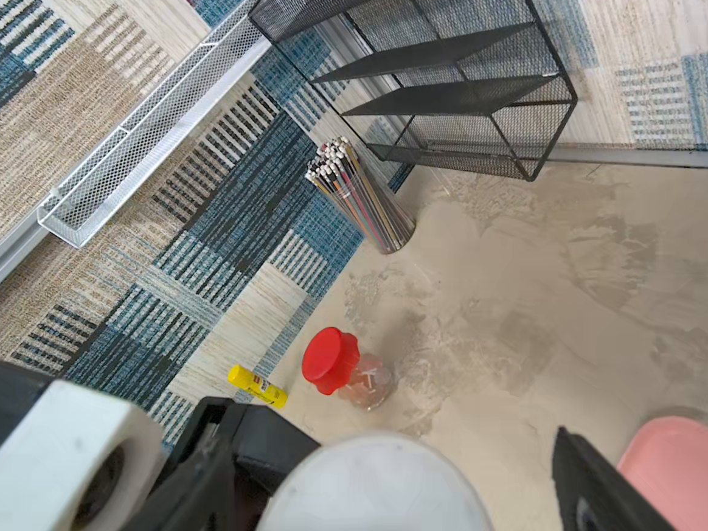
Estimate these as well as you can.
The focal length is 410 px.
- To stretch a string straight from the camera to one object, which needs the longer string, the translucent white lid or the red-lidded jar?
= the red-lidded jar
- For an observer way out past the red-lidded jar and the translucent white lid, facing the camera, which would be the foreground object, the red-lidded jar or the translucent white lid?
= the red-lidded jar
